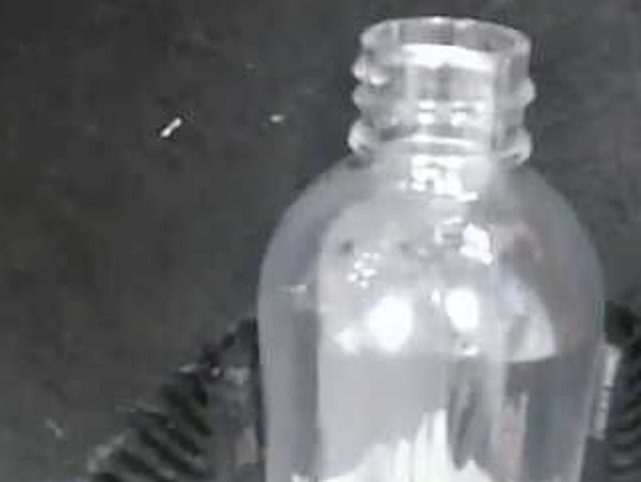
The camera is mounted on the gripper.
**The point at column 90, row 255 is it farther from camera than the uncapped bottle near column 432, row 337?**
Yes

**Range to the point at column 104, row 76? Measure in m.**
0.122 metres

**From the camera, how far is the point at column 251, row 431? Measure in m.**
0.115 metres

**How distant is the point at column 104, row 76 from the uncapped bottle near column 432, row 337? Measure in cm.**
5.5 centimetres

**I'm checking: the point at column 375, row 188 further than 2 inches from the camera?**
Yes

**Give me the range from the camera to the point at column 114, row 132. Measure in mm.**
125 millimetres

